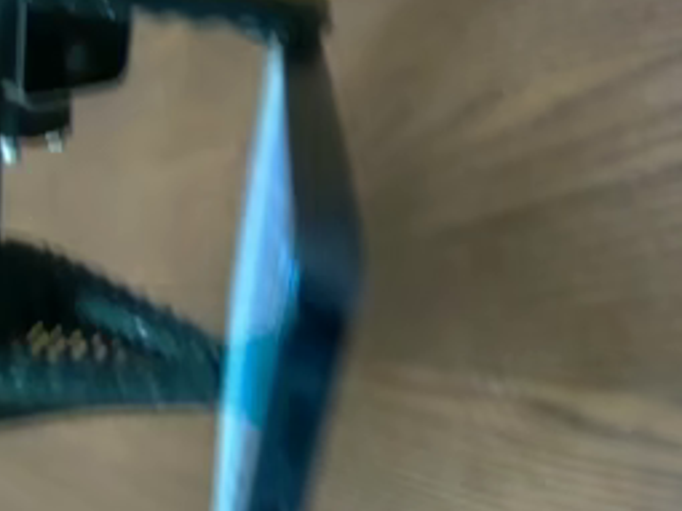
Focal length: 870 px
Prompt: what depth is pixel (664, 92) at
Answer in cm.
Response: approximately 31.3 cm

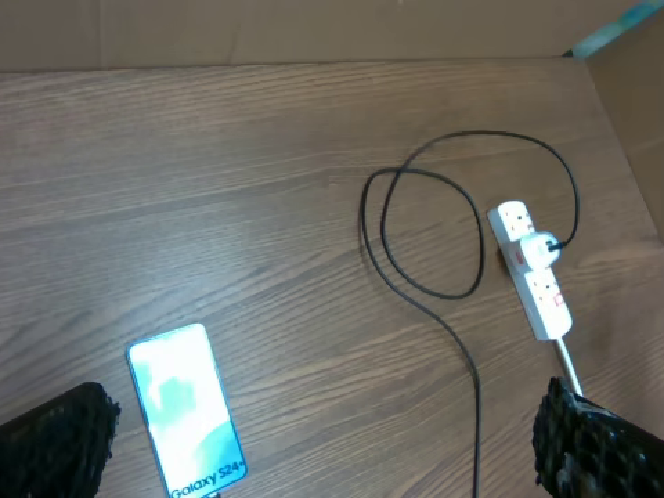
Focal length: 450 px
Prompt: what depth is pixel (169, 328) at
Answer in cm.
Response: approximately 45.5 cm

